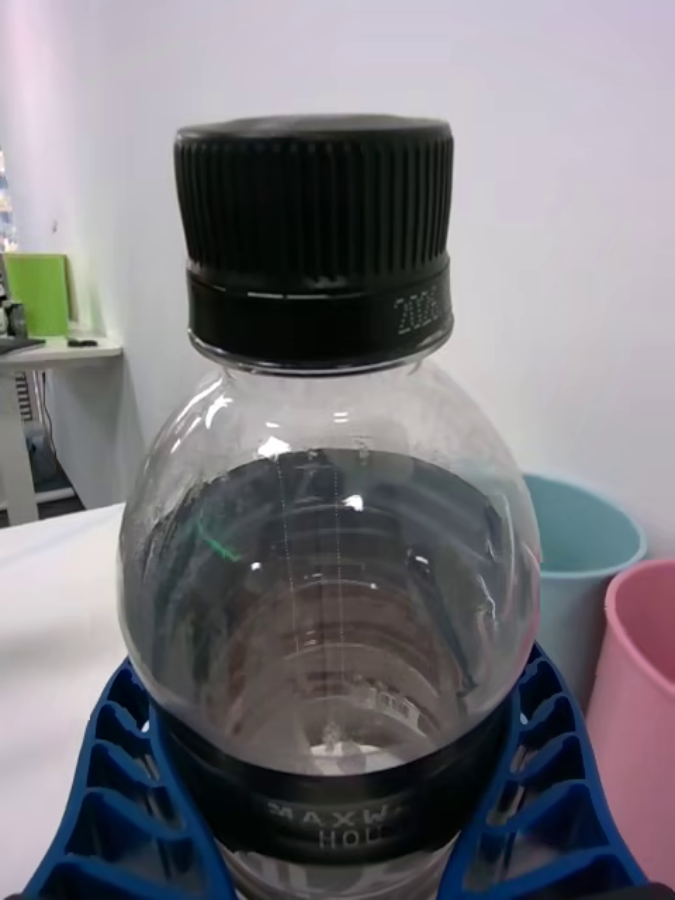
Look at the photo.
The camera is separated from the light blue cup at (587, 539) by 16.8 inches.
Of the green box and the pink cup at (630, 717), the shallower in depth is the pink cup.
